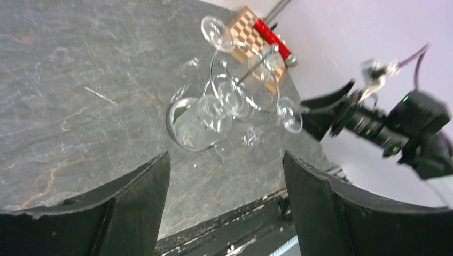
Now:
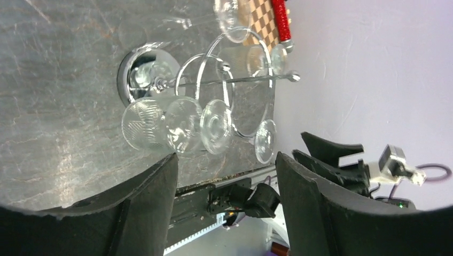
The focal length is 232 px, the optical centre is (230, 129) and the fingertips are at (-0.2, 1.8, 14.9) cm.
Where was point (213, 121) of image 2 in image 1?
[229, 98]
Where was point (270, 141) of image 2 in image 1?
[294, 115]
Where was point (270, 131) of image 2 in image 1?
[288, 106]
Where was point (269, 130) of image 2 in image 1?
[287, 105]
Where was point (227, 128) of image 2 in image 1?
[242, 97]
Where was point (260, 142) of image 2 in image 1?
[284, 116]
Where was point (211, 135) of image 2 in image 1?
[232, 106]
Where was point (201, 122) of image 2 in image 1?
[221, 104]
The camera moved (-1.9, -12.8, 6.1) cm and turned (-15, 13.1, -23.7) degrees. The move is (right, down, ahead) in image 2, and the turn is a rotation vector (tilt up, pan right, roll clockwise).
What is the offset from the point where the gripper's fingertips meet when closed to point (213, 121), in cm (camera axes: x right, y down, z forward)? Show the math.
In image 1: (229, 98)
Lens distortion: small
Without the rotation = (229, 98) rotated by (15, -13.1, 23.7) degrees = (201, 24)
Shift in y = 24 - 121 = -97 px
Pixels from centre = 24 - 129 = -105 px
Depth = (focal length * move down - pixels from centre * move ahead) / shift = (232 * (-12.8) - (-105) * 6.1) / (-97) = (-2969.6 - (-640.5)) / (-97) = -2329.1 / (-97) = 24.0 cm
Right of the camera = (x - centre x) * depth / focal length = (213 - 230) * 24.0 / 232 = -1.8 cm
Down from the camera = (y - centre y) * depth / focal length = (121 - 129) * 24.0 / 232 = -0.8 cm
Offset = (right, down, depth) - fingertips = (-1.8, -0.8, 24.0) - (-0.2, 1.8, 14.9) = (-1.6, -2.6, 9.1) cm
Between the fingers? no
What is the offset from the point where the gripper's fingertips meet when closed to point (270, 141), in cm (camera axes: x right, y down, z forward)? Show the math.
In image 1: (294, 115)
Lens distortion: small
Without the rotation = (294, 115) rotated by (15, -13.1, 23.7) degrees = (255, 72)
Shift in y = 72 - 141 = -69 px
Pixels from centre = 72 - 129 = -57 px
Depth = (focal length * move down - pixels from centre * move ahead) / shift = (232 * (-12.8) - (-57) * 6.1) / (-69) = (-2969.6 - (-347.7)) / (-69) = -2621.9 / (-69) = 38.0 cm
Right of the camera = (x - centre x) * depth / focal length = (270 - 230) * 38.0 / 232 = 6.6 cm
Down from the camera = (y - centre y) * depth / focal length = (141 - 129) * 38.0 / 232 = 2.0 cm
Offset = (right, down, depth) - fingertips = (6.6, 2.0, 38.0) - (-0.2, 1.8, 14.9) = (6.8, 0.2, 23.1) cm
Between the fingers? no
